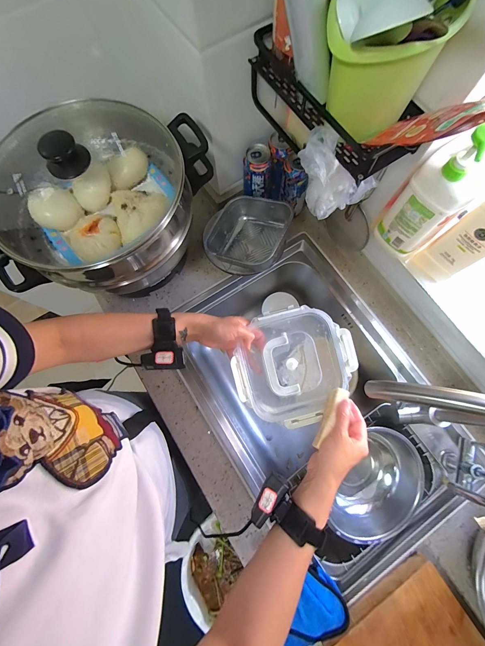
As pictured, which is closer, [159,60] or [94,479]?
[94,479]

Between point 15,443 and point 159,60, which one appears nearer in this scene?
point 15,443

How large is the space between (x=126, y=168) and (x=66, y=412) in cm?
42.1

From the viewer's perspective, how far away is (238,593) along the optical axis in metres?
0.360

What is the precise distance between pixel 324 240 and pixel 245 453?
0.551 metres

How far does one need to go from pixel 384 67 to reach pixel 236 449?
654 millimetres

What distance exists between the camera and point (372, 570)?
0.545 metres

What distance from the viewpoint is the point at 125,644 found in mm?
231

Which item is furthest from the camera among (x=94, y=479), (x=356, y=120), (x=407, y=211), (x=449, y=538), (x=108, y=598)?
(x=449, y=538)

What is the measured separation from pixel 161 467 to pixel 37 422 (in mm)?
277

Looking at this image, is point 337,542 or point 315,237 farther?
point 315,237

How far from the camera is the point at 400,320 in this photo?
656 millimetres

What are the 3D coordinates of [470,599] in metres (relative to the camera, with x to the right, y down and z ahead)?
(0.429, 0.516, 0.523)

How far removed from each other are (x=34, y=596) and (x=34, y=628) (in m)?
0.017

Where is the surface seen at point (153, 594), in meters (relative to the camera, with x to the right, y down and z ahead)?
(-0.083, 0.256, 0.271)

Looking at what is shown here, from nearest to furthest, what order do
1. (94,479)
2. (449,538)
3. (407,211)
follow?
(94,479)
(407,211)
(449,538)

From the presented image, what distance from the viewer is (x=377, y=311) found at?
0.669 m

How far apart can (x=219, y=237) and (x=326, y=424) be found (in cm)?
48.7

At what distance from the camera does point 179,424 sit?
62.0cm

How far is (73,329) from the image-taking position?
1.342 feet

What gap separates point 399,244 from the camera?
521 millimetres

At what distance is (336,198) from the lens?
0.437 m

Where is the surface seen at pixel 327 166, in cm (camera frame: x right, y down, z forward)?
(12.6, -23.2, 40.2)
